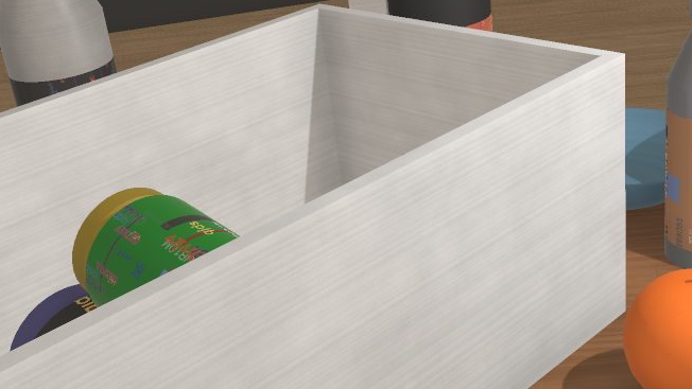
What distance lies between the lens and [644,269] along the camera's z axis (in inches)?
26.02

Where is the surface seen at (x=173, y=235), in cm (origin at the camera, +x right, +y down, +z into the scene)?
(-7.9, 1.9, 45.3)

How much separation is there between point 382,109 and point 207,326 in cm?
34.7

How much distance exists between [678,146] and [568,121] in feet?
0.45

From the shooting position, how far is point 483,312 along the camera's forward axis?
0.51 m

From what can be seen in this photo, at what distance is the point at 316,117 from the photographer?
2.433ft

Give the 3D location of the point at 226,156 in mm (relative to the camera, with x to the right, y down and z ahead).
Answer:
(-83, -27, 693)

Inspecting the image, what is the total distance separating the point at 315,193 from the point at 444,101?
150 mm

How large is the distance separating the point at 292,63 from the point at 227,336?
1.150 ft

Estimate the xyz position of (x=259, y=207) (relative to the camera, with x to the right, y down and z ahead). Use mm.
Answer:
(-63, 9, 725)

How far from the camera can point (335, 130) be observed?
0.76m

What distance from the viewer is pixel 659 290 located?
0.51 metres

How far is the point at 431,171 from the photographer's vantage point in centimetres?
45.8

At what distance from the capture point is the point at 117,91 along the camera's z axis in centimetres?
62.2

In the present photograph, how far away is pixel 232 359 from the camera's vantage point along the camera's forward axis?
40.2 cm

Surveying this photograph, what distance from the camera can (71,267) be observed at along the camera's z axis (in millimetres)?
631
